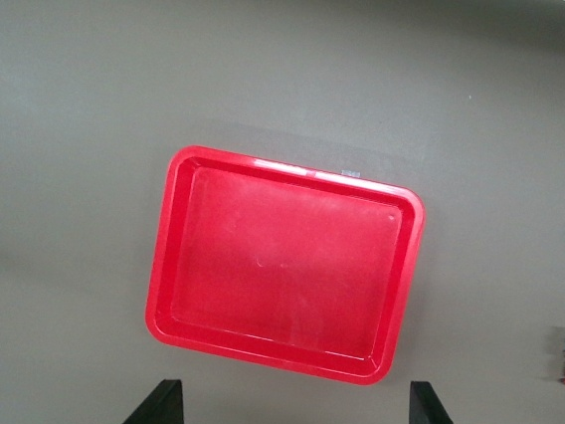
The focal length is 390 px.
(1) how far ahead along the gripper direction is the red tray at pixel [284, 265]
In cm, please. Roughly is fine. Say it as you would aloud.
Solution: Thirty-six centimetres.
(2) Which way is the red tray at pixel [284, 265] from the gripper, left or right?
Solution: Left.
